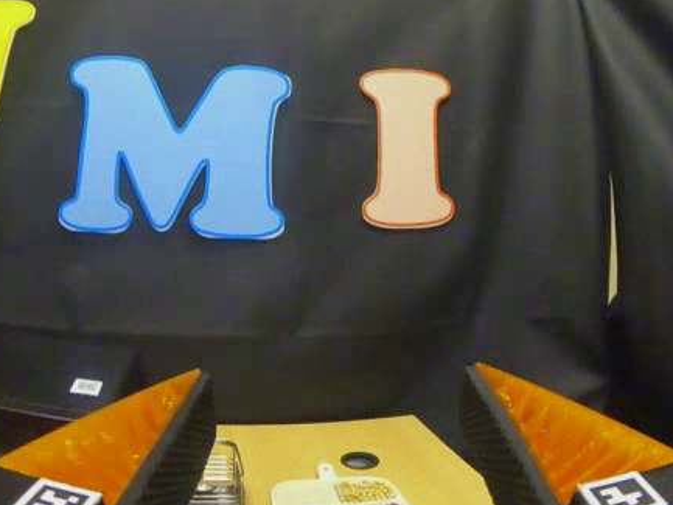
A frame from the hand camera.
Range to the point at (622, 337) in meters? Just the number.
0.767
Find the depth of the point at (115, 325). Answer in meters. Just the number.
0.684
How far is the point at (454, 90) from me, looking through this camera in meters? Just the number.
0.783
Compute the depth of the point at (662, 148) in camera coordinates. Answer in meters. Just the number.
0.661
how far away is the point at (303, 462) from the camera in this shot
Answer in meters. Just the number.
0.639
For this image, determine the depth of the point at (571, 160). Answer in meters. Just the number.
0.783
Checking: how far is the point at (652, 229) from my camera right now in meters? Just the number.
0.691
